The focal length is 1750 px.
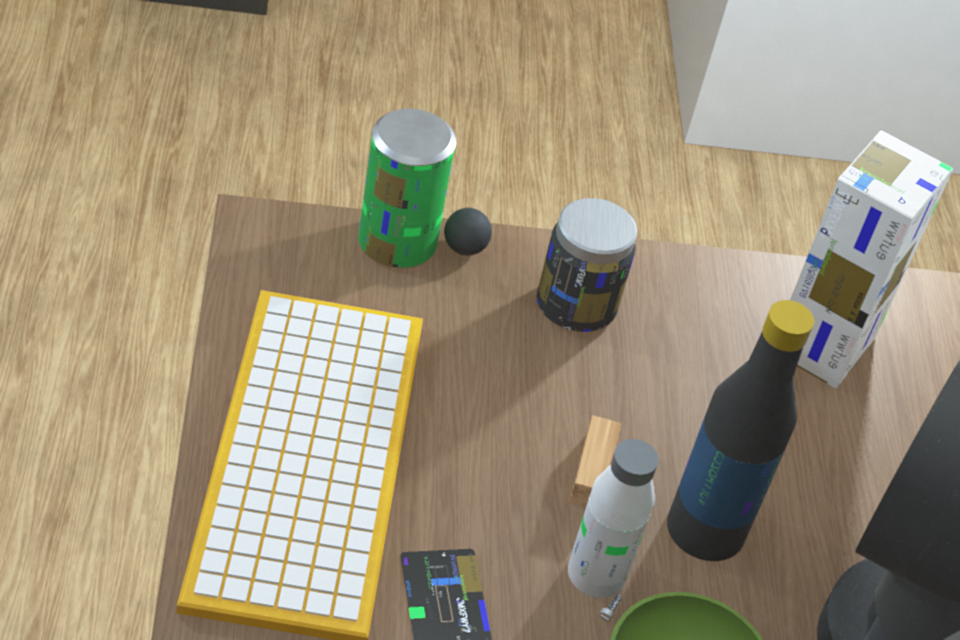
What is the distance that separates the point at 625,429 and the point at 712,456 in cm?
15.4

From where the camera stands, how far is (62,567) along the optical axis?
1.93 meters

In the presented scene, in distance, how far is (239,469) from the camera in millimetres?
1253

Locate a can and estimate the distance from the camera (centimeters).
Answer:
[405, 187], 136.8 centimeters

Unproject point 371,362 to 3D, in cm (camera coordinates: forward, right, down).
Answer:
(134.1, -8.3, 3.3)

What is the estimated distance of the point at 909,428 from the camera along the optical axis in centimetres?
140.1

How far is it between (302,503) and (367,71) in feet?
4.74

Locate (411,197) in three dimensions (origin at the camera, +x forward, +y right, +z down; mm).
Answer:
(1376, -54, -96)

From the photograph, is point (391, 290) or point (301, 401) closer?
point (301, 401)

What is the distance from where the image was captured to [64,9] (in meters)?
2.59

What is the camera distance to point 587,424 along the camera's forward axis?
1.35 meters

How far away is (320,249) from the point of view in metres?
1.44

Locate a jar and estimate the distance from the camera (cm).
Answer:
(587,265), 136.2 cm

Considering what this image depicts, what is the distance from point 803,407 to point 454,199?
1.10m

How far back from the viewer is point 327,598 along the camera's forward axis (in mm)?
1190

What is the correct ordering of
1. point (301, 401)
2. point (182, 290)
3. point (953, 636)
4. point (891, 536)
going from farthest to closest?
point (182, 290)
point (301, 401)
point (891, 536)
point (953, 636)

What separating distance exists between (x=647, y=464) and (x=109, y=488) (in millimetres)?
1015

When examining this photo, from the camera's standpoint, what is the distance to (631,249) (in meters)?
1.37

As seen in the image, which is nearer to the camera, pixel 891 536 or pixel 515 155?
pixel 891 536
